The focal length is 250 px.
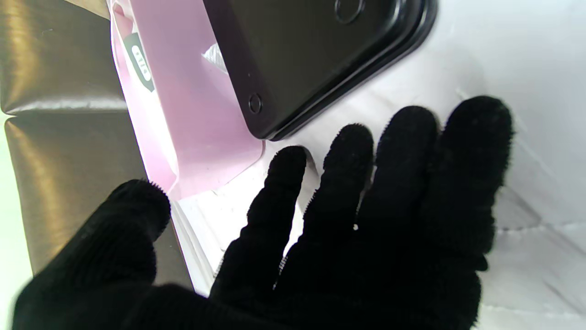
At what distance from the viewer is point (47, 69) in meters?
0.42

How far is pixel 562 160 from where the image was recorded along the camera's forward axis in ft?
0.23

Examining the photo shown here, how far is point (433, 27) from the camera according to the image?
0.09m

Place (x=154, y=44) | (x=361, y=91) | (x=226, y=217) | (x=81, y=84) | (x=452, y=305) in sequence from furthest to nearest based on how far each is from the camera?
(x=81, y=84), (x=226, y=217), (x=154, y=44), (x=361, y=91), (x=452, y=305)

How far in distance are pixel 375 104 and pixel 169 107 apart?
11.0cm

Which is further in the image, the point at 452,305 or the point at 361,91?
the point at 361,91

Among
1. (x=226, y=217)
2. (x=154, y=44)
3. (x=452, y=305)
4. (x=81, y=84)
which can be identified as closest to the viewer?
(x=452, y=305)

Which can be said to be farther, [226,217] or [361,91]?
[226,217]

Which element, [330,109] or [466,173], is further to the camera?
[330,109]

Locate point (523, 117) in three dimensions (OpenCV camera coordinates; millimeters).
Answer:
(71, -16, 75)

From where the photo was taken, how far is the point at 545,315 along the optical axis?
0.08m

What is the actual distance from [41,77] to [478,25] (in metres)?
0.59

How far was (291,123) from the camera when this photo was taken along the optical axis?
0.15m

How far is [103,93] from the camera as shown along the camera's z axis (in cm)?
45.8

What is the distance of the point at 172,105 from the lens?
142 millimetres

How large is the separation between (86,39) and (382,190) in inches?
24.59

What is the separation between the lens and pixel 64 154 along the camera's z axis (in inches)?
15.42

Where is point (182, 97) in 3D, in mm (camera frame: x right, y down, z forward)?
(-64, -42, 147)

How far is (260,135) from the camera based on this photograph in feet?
0.54

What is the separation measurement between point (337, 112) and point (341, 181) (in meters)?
0.04

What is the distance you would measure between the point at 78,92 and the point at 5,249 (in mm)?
264

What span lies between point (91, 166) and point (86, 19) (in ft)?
1.02

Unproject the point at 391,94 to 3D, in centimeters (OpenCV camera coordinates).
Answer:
(4.2, -3.1, 10.4)
